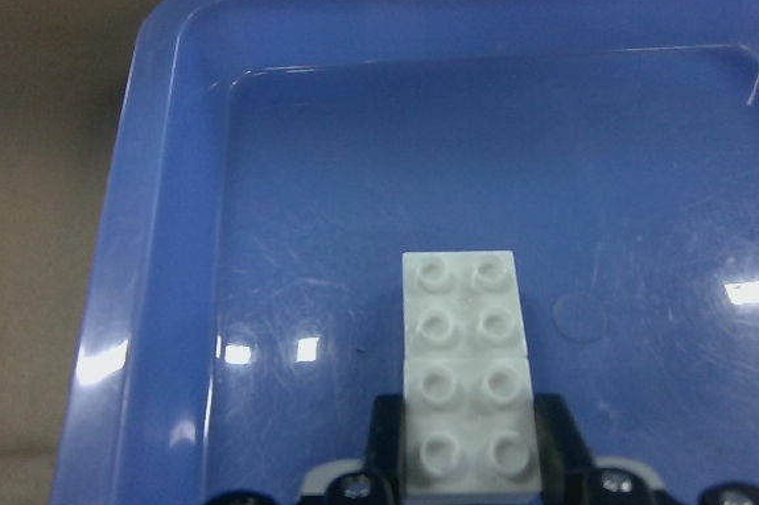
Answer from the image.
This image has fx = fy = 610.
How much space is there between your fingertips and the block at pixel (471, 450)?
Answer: 1.7 centimeters
